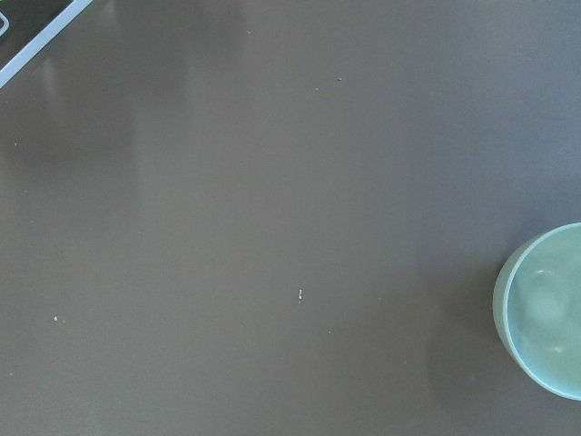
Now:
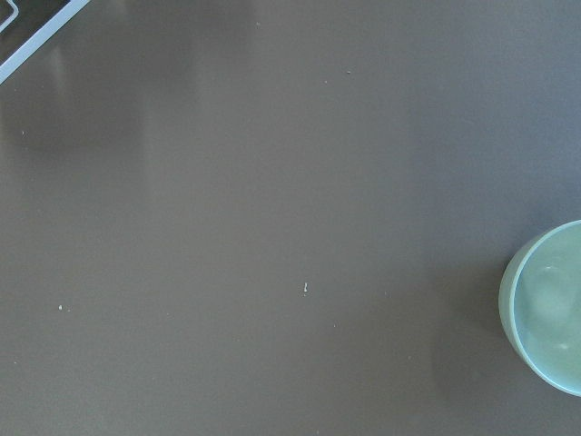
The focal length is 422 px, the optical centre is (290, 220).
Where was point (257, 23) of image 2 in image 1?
[248, 31]
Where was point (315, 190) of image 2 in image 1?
[308, 197]
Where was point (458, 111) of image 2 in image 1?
[450, 116]
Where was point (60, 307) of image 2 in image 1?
[55, 318]
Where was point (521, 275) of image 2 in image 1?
[515, 279]
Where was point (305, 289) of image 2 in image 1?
[300, 296]
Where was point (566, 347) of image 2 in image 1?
[560, 350]
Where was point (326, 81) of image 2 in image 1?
[317, 88]
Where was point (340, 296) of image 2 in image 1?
[335, 302]
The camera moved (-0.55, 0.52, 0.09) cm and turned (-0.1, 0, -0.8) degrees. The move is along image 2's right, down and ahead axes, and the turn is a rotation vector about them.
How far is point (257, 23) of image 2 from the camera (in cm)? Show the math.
Same point in image 1: (248, 31)
Lens distortion: small
Corrected for the turn = (248, 31) rotated by (0.1, 0, 0.8) degrees = (251, 30)
Disparity in y = 30 − 23 = 7 px, too small to triangulate
Depth ≈ 37.1 cm
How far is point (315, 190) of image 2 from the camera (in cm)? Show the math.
Same point in image 1: (308, 197)
Lens distortion: small
Corrected for the turn = (308, 197) rotated by (0.1, 0, 0.8) degrees = (308, 197)
Disparity in x = 308 − 315 = -7 px, too small to triangulate
Depth ≈ 36.8 cm
